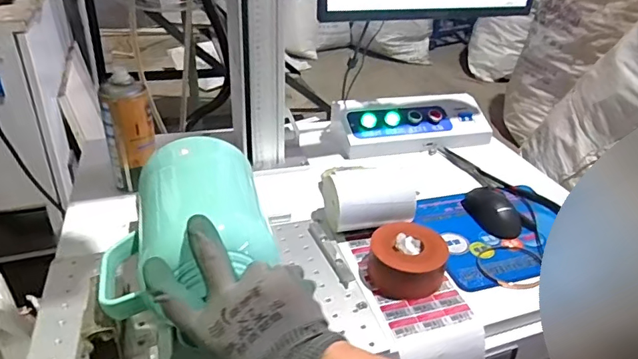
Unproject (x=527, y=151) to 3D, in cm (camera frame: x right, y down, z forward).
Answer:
(57.2, -7.5, 121.7)

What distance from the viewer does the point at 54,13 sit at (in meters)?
1.518

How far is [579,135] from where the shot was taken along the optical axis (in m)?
1.066

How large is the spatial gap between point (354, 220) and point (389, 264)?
98 mm

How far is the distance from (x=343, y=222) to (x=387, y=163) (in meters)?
0.233

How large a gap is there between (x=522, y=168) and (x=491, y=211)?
0.932 feet

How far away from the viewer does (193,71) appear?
1918 mm

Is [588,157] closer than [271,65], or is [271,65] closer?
[271,65]

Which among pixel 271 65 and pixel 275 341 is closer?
pixel 275 341

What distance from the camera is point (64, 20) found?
161.8cm

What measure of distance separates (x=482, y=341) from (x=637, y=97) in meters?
0.790

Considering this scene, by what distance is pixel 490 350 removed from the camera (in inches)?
21.32

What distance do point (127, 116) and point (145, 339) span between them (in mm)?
322

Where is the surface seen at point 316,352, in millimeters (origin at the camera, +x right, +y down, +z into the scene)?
(0, 126, 351)

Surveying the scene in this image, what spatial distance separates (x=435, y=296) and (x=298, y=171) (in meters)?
0.338

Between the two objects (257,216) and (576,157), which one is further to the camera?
(576,157)

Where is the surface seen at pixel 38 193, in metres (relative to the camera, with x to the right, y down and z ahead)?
(-0.668, 0.032, 1.238)

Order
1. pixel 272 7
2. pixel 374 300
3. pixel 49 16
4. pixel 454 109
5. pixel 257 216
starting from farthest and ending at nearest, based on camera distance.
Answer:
pixel 49 16, pixel 454 109, pixel 272 7, pixel 374 300, pixel 257 216

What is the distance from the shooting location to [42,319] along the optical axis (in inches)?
21.04

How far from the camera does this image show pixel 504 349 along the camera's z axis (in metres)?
0.550

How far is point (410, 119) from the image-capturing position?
91.6 centimetres

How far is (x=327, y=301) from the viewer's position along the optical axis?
560mm

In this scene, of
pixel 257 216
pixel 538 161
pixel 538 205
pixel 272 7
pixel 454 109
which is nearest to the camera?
pixel 257 216
